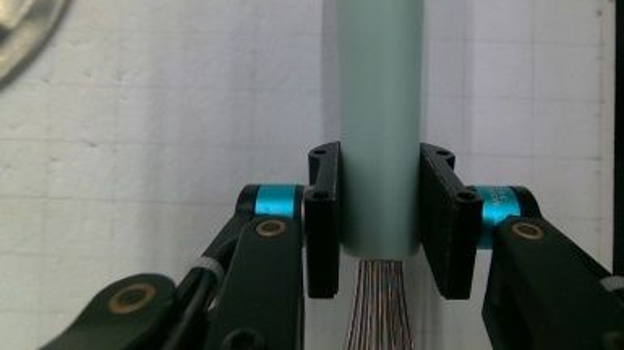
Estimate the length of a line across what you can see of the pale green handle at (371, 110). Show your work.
Actual size ≈ 1.8 cm
Endpoints: (342, 110), (418, 110)
Apparent size = 418 − 342 = 76 px
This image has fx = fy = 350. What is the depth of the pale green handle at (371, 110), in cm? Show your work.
Distance = focal length × actual size ÷ apparent size = 350 × 1.8 ÷ 76 = 8.3 cm
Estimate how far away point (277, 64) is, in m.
0.12
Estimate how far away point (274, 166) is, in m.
0.12
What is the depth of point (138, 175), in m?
0.12
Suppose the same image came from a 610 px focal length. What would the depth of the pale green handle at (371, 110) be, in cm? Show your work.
Distance = focal length × actual size ÷ apparent size = 610 × 1.8 ÷ 76 = 14.4 cm
